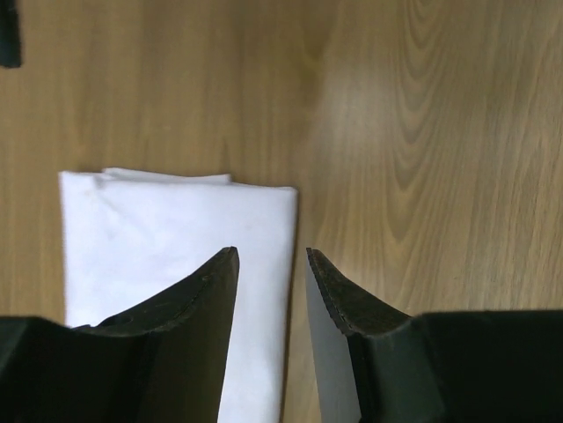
1. if the hand moves 16 cm straight ahead, does it still fall short of the white cloth at 142,229
(Y/N)
N.
2. Is the white cloth at 142,229 found on the right side of the jaws from the camera's view? (Y/N)
N.
